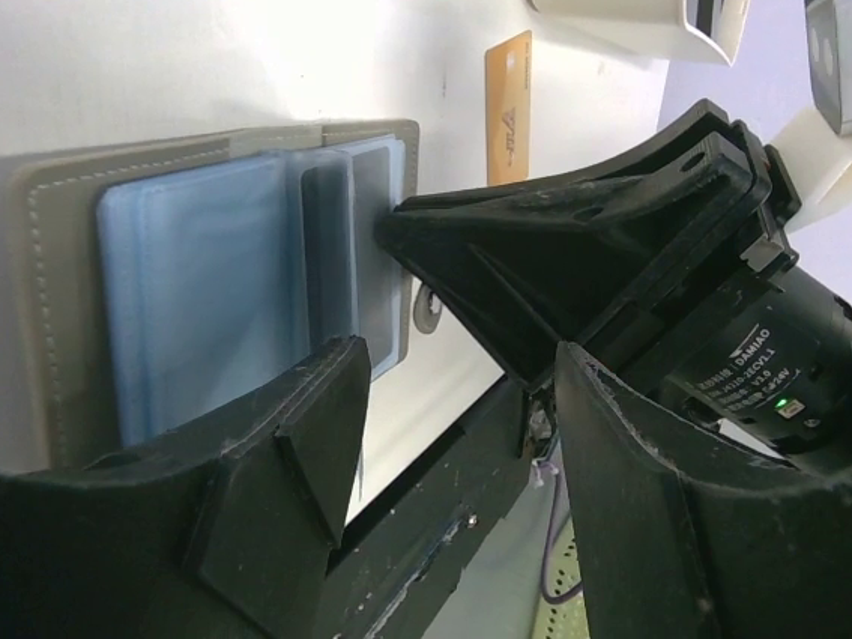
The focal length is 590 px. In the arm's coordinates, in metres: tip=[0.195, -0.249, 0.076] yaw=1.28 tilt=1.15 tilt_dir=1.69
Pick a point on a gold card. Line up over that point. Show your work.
Gold card: at (510, 59)
Going straight down, the gripper lands at: (278, 293)
Gap right in the image ≈ 0.183 m
Gap up in the image ≈ 0.039 m
Image right, in the arm's axes = (cos(yaw), sin(yaw)) = (cos(1.28), sin(1.28)) = (0.287, 0.958)
Image up, in the arm's axes = (-sin(yaw), cos(yaw)) = (-0.958, 0.287)
Move = gap right × image right + gap up × image up = 0.183 × (0.287, 0.958) + 0.039 × (-0.958, 0.287) = (0.015, 0.187) m
Goal = tip + move = (0.195, -0.249) + (0.015, 0.187) = (0.210, -0.062) m
Distance to move = √(0.015² + 0.187²) = 0.188 m
Lined up before moving (within 0.02 m)? 0.188 ≥ 0.02, so no
